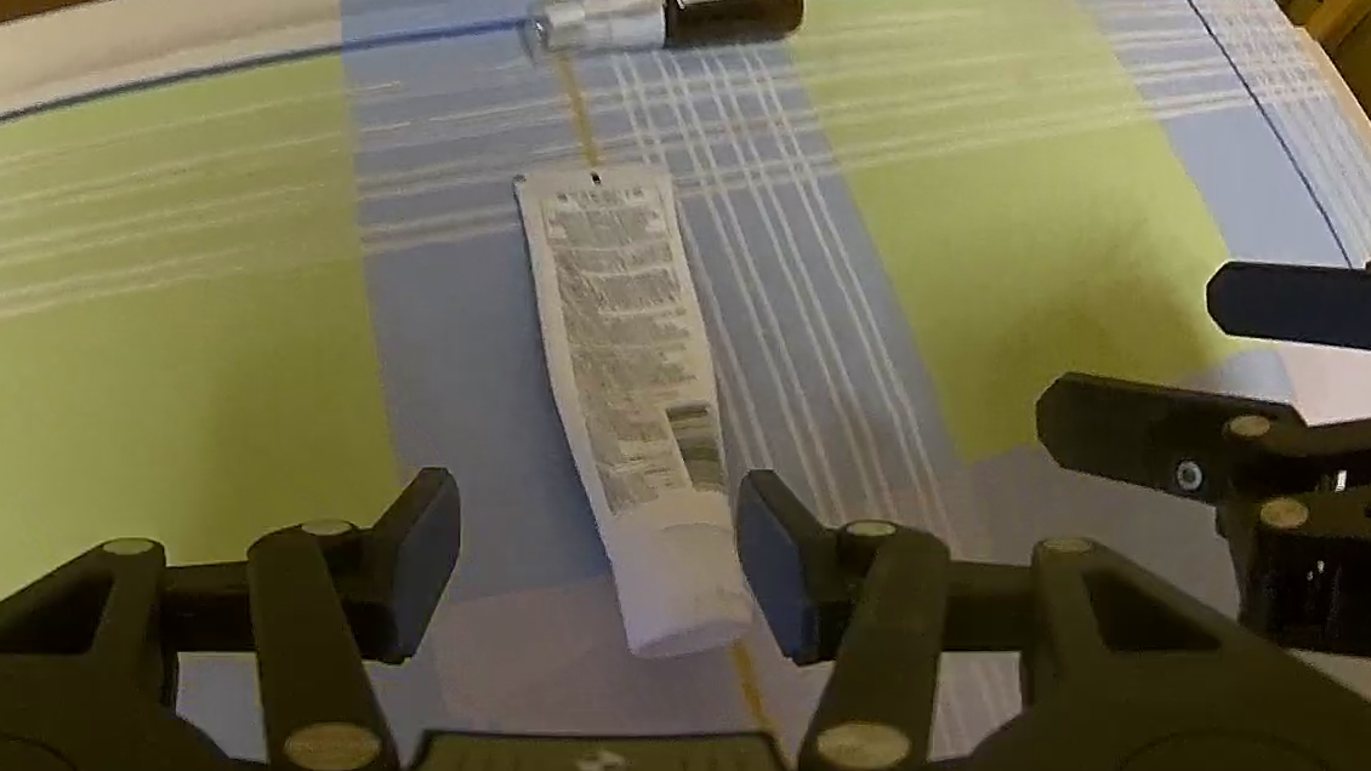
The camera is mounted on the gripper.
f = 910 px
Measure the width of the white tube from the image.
About 3.8 cm across.
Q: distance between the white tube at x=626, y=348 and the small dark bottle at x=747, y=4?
Straight line: 12.5 cm.
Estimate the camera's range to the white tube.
22.7 cm, roughly.
